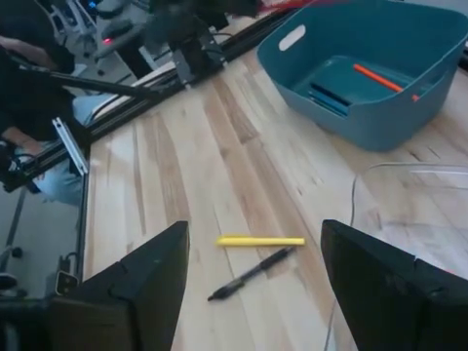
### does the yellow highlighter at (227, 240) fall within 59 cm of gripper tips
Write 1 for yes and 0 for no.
1

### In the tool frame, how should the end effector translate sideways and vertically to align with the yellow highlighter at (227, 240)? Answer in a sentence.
Shift 0.8 cm left and 20.0 cm down.

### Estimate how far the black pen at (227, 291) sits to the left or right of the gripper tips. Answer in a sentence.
It's 0.8 cm left.

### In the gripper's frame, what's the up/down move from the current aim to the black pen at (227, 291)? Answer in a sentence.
That's 24.2 cm down, gripper frame.

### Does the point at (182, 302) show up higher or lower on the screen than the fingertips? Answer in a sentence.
The point at (182, 302) is lower in the frame.

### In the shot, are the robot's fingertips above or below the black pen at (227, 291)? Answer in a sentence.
In the shot, the robot's fingertips are above the black pen at (227, 291).

